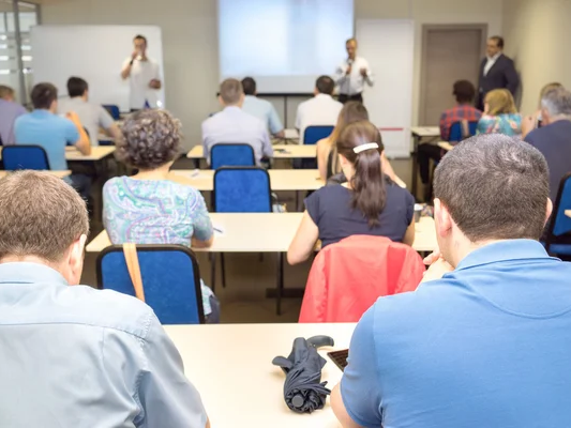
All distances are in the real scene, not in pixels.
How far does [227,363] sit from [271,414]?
0.27 meters

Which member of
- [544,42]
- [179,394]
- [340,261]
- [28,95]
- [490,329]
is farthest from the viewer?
[28,95]

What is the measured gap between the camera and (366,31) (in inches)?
371

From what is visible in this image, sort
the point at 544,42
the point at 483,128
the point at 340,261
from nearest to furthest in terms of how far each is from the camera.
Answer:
the point at 340,261 < the point at 483,128 < the point at 544,42

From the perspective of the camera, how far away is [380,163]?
265cm

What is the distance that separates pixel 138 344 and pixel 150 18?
30.6 feet

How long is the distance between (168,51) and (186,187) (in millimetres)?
7748

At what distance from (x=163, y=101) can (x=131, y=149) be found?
6.95 metres

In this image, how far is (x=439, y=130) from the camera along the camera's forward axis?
714cm

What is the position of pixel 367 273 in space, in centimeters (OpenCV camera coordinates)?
(27, 20, 215)

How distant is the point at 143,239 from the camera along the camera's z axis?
264cm

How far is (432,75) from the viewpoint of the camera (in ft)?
32.6

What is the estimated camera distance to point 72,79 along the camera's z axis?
6616 millimetres

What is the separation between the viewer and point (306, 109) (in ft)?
21.7

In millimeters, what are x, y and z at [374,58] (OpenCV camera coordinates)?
(1287, -2257, 9422)

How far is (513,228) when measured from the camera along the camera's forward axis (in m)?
1.17

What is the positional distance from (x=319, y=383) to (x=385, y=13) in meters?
8.86

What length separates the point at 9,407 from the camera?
1088mm

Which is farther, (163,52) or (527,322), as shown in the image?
(163,52)

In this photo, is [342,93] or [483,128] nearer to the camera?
[483,128]

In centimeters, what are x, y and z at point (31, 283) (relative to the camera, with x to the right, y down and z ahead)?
(-46, 13, 117)

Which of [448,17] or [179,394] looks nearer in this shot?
[179,394]

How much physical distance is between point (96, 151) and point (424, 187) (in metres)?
3.78
